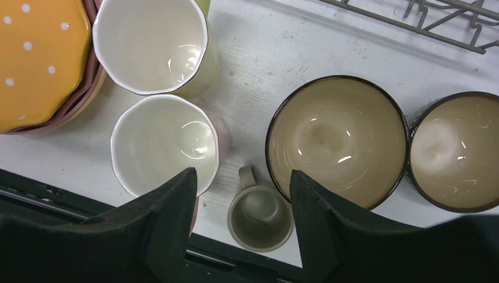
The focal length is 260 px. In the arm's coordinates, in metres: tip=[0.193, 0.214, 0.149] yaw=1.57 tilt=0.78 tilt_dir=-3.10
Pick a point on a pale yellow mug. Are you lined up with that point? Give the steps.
Pale yellow mug: pixel (153, 44)
Spot straight below the gripper: (249, 144)
Offset right in the picture: about -0.080 m
Offset up in the picture: about 0.093 m
Picture right, in the arm's axes = (cos(yaw), sin(yaw)) = (cos(1.57), sin(1.57)) = (0.001, 1.000)
Picture up, in the arm's axes = (-sin(yaw), cos(yaw)) = (-1.000, 0.001)
Move = offset right * picture right + offset up * picture up = -0.080 * (0.001, 1.000) + 0.093 * (-1.000, 0.001) = (-0.093, -0.080) m
New position = tip + move = (0.193, 0.214) + (-0.093, -0.080) = (0.100, 0.134) m
Length of the move = sqrt((-0.093)^2 + (-0.080)^2) = 0.123 m
Lined up (within 0.02 m)? 0.123 >= 0.02, so no
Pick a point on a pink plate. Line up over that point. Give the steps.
Pink plate: pixel (89, 95)
Spot straight below the gripper: (249, 144)
Offset right in the picture: about -0.166 m
Offset up in the picture: about 0.054 m
Picture right, in the arm's axes = (cos(yaw), sin(yaw)) = (cos(1.57), sin(1.57)) = (0.001, 1.000)
Picture up, in the arm's axes = (-sin(yaw), cos(yaw)) = (-1.000, 0.001)
Move = offset right * picture right + offset up * picture up = -0.166 * (0.001, 1.000) + 0.054 * (-1.000, 0.001) = (-0.054, -0.166) m
New position = tip + move = (0.193, 0.214) + (-0.054, -0.166) = (0.139, 0.048) m
Length of the move = sqrt((-0.054)^2 + (-0.166)^2) = 0.175 m
Lined up already (within 0.02 m)? 0.175 >= 0.02, so no
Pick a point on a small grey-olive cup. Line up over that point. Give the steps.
Small grey-olive cup: pixel (260, 219)
Spot straight below the gripper: (249, 144)
Offset right in the picture: about 0.014 m
Offset up in the picture: about -0.087 m
Picture right, in the arm's axes = (cos(yaw), sin(yaw)) = (cos(1.57), sin(1.57)) = (0.001, 1.000)
Picture up, in the arm's axes = (-sin(yaw), cos(yaw)) = (-1.000, 0.001)
Move = offset right * picture right + offset up * picture up = 0.014 * (0.001, 1.000) + (-0.087) * (-1.000, 0.001) = (0.087, 0.014) m
New position = tip + move = (0.193, 0.214) + (0.087, 0.014) = (0.280, 0.228) m
Length of the move = sqrt(0.087^2 + 0.014^2) = 0.088 m
Lined up already (within 0.02 m)? 0.088 >= 0.02, so no
